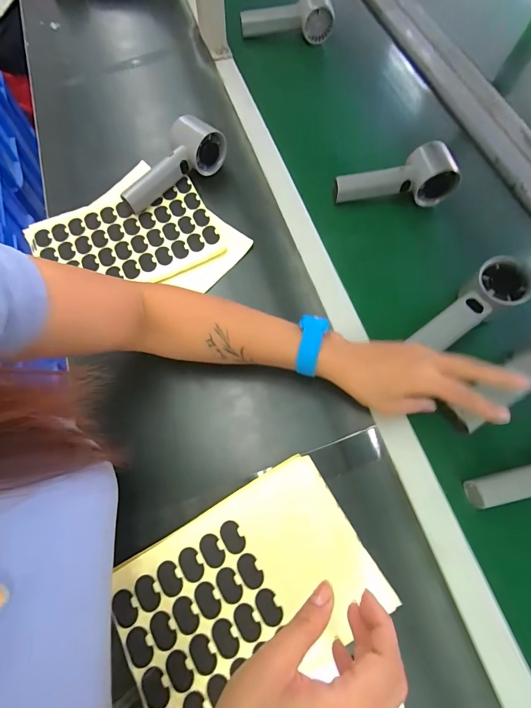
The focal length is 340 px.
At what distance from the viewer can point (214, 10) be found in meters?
0.796

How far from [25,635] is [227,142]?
529mm

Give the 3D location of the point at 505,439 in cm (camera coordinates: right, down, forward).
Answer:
(25.4, 9.0, 35.7)

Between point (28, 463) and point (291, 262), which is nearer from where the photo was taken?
point (28, 463)

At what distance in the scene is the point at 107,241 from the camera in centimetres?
44.3

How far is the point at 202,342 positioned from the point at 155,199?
0.257 meters

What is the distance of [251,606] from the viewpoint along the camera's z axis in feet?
0.986

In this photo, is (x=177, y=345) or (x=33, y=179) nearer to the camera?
(x=177, y=345)

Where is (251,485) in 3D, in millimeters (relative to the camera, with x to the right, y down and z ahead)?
(-14, 131, 336)

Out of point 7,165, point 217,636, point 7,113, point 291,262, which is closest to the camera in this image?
point 217,636

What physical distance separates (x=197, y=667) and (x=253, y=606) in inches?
2.53

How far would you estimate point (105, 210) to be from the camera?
46.1 centimetres

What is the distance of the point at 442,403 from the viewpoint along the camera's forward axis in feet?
1.126

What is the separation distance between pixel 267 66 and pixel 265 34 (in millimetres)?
53

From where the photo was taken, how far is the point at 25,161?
2.764 ft

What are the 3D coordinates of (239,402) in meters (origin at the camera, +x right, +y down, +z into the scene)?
(-0.029, 0.053, 0.369)

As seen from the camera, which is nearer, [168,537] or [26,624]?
[26,624]

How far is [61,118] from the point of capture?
0.584 m

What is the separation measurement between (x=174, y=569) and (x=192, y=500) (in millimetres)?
60

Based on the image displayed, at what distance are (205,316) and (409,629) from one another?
0.347m

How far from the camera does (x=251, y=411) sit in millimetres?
366

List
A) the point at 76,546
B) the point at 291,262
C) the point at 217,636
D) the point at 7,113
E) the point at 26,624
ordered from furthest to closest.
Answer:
the point at 7,113 → the point at 291,262 → the point at 217,636 → the point at 76,546 → the point at 26,624

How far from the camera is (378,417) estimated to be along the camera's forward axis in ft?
1.163
